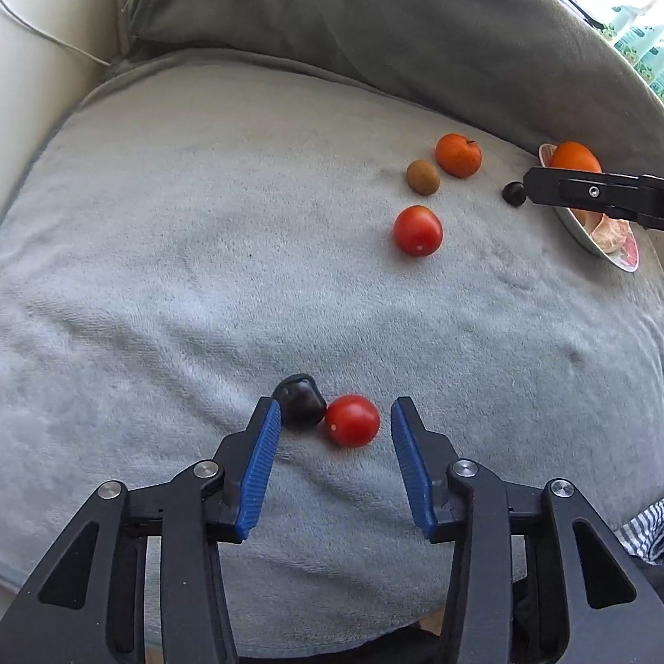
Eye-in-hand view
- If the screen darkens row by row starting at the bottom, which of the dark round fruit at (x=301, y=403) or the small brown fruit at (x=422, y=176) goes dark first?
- the dark round fruit
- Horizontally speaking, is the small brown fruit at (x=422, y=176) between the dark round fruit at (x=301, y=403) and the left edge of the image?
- no
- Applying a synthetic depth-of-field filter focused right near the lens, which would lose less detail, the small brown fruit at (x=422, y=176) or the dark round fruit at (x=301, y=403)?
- the dark round fruit
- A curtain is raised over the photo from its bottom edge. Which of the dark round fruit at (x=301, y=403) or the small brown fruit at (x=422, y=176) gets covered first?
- the dark round fruit
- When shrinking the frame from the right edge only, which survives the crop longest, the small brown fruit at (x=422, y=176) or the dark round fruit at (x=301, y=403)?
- the dark round fruit
